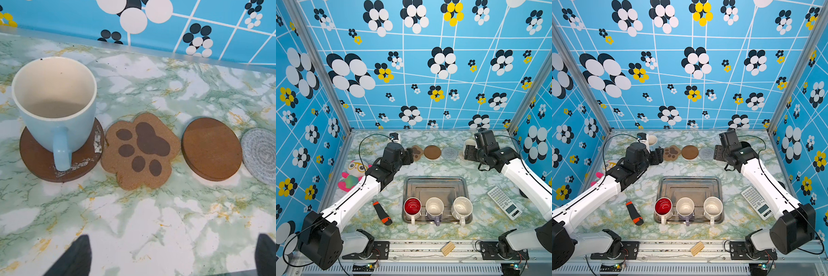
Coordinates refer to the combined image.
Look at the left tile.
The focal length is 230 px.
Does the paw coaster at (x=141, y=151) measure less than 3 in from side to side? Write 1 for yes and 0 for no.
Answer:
0
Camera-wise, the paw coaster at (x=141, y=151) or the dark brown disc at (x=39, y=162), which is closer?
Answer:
The dark brown disc.
